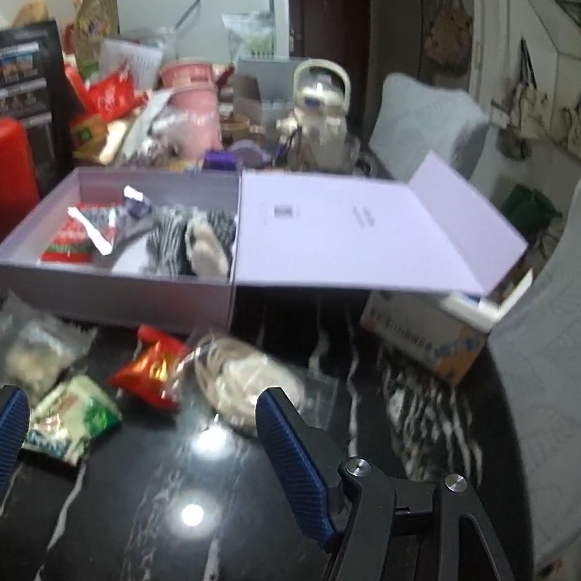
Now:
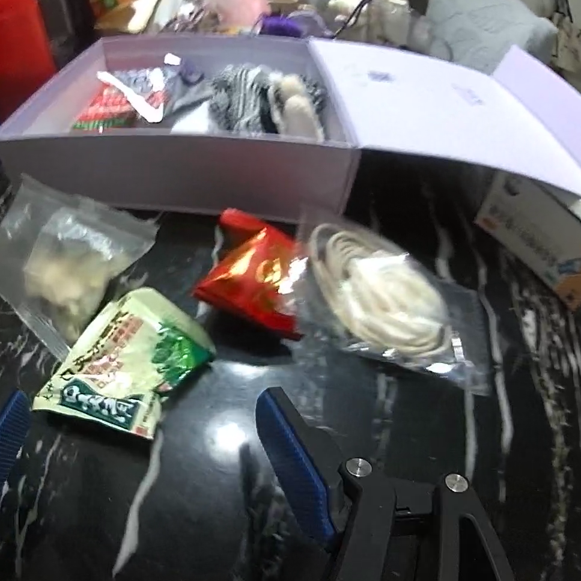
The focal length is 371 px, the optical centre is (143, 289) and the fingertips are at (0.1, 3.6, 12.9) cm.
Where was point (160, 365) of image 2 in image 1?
[86, 424]
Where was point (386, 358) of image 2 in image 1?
[241, 429]
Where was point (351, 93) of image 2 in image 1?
[252, 231]
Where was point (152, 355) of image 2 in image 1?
[82, 418]
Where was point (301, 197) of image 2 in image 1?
[198, 317]
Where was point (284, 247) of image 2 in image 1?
[171, 353]
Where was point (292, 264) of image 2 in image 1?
[177, 364]
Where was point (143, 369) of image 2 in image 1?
[76, 426]
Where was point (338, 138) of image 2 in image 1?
[228, 273]
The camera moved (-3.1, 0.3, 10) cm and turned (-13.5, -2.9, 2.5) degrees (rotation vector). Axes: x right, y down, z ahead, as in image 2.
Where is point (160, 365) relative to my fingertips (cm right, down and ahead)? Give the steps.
In image 1: (86, 424)
Lens distortion: too large to triangulate
Depth by eye ≈ 15.5 cm
Right of the camera = (x − centre x) × depth / focal length = (160 − 143) × 15.5 / 371 = 0.7 cm
Down from the camera = (y − centre y) × depth / focal length = (365 − 289) × 15.5 / 371 = 3.2 cm
Offset = (right, down, depth) − fingertips = (0.7, 3.2, 15.5) − (0.1, 3.6, 12.9) = (0.6, -0.4, 2.6) cm
Is that point where the fingertips would close? no
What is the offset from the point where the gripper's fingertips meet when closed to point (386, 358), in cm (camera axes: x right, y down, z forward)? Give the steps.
In image 1: (241, 429)
Lens distortion: too large to triangulate
Depth by eye ≈ 14.0 cm
Right of the camera ≈ 11.1 cm
Down from the camera ≈ 3.1 cm
Offset = (right, down, depth) − fingertips = (11.1, 3.1, 14.0) − (0.1, 3.6, 12.9) = (11.0, -0.5, 1.1) cm
Is that point where the fingertips would close? no
